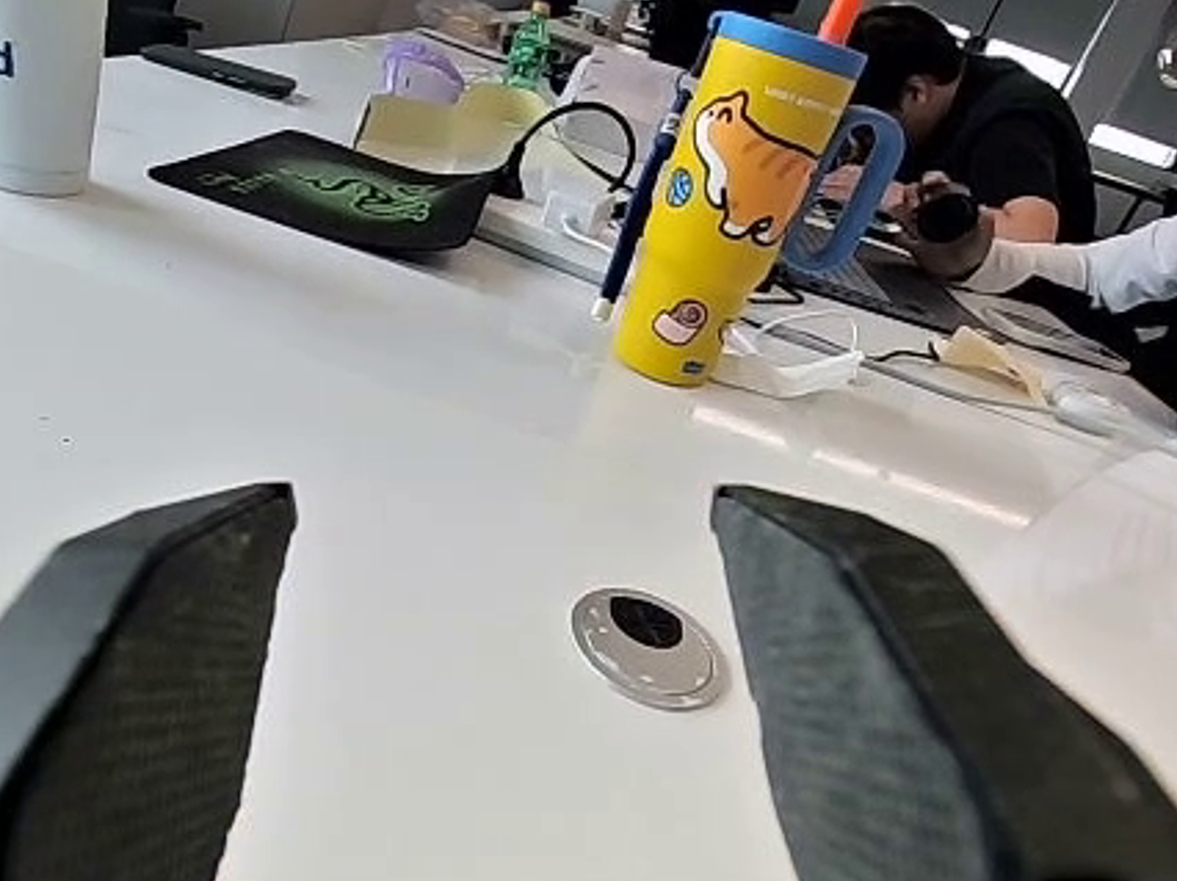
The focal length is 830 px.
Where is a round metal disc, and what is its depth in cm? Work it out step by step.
Location: (645, 647)
Edge pixels: (576, 610), (719, 689)
Size in pixels = sqrt((719 - 576)^2 + (689 - 610)^2) = 163 px
True size ≈ 5.6 cm
Depth = focal length * true size / size in pixels = 830 * 5.6 / 163 = 28.5 cm
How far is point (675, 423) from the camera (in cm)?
48.2
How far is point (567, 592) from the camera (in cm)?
31.7
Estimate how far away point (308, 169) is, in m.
0.728
